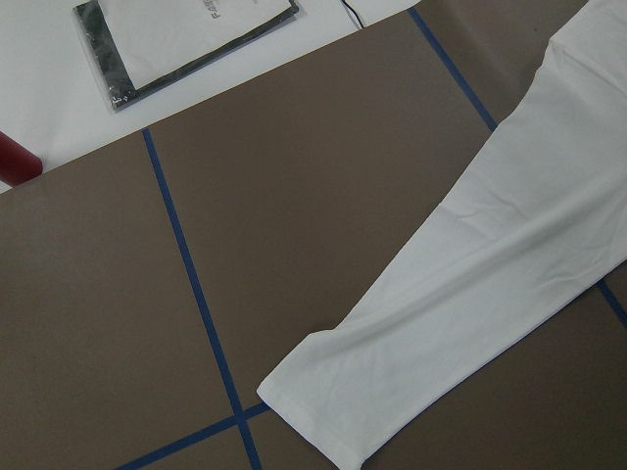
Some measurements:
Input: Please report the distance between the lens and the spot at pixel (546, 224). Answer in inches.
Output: roughly 19.7 in
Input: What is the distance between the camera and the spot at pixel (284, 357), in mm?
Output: roughly 495 mm
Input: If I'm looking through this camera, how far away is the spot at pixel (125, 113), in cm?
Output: roughly 77.5 cm
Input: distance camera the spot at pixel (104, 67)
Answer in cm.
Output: roughly 81.6 cm
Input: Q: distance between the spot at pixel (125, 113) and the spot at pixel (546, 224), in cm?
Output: roughly 66.7 cm
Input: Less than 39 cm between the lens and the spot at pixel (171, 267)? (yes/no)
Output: no
